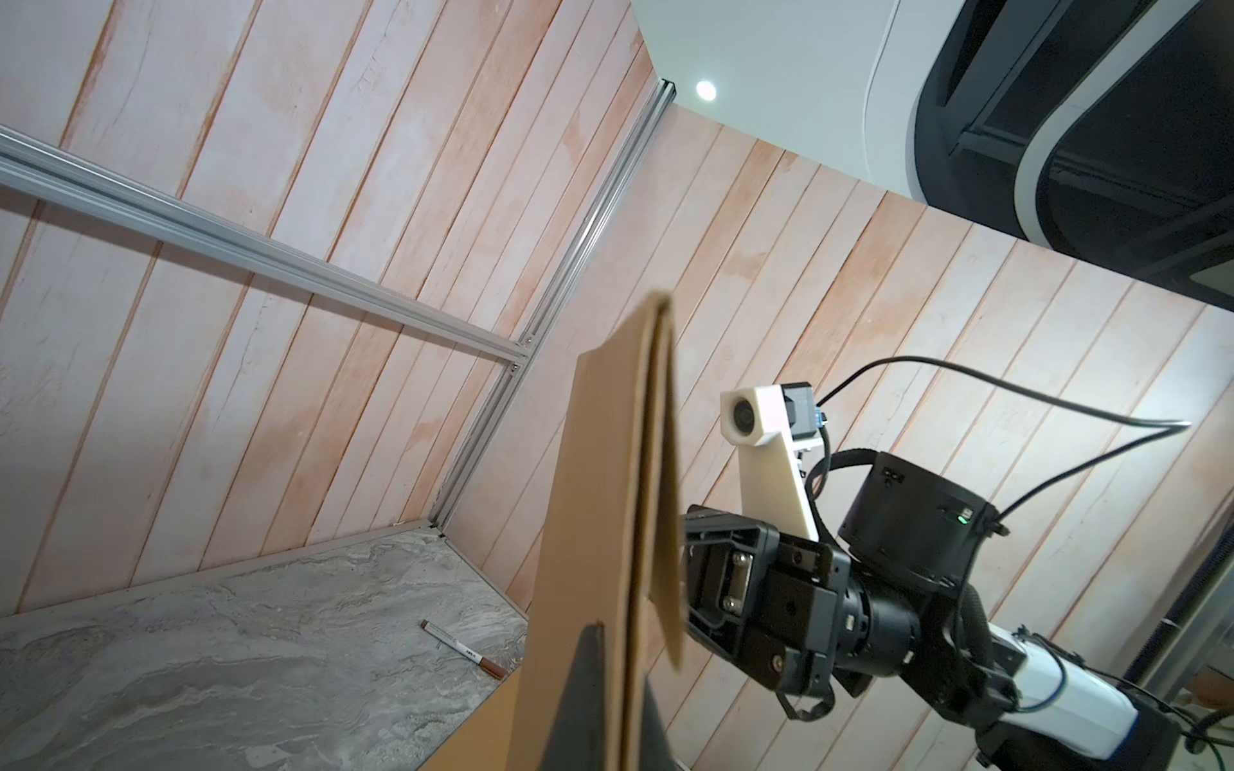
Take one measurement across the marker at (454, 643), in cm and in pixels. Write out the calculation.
Real size ≈ 14.0 cm
Edges: (421, 621), (504, 676)
Apparent size = sqrt((504 - 421)^2 + (676 - 621)^2) = 100 px
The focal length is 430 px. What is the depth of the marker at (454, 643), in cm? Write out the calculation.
Depth = focal length * real size / apparent size = 430 * 14.0 / 100 = 60.2 cm
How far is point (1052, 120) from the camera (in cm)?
164.2
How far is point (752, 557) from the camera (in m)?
0.223
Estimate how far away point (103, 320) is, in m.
0.367
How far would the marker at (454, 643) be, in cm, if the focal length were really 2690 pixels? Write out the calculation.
Depth = focal length * real size / apparent size = 2690 * 14.0 / 100 = 376.6 cm
